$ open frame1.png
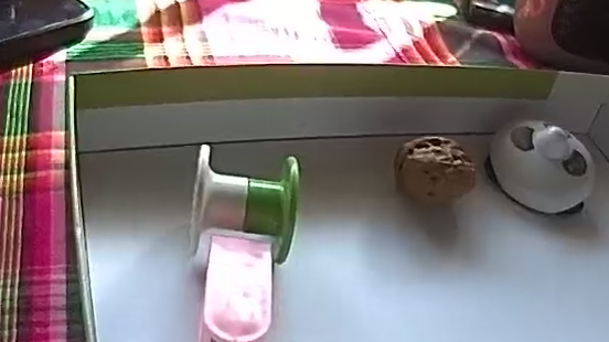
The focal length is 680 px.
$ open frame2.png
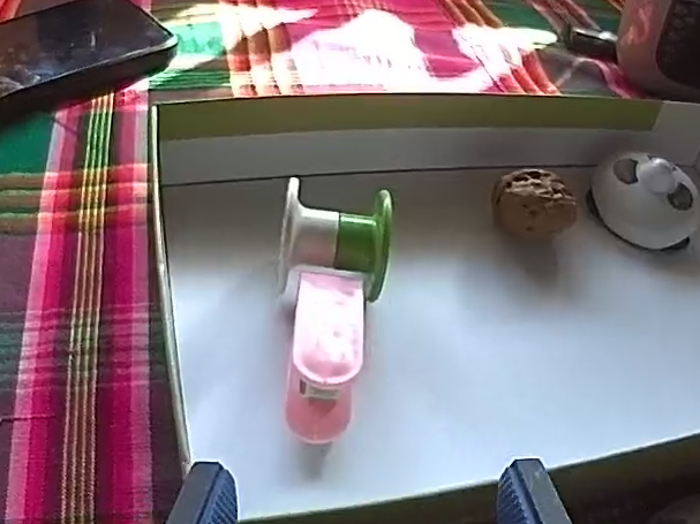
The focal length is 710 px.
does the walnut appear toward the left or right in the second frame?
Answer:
Right
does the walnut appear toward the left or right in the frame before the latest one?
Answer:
Right
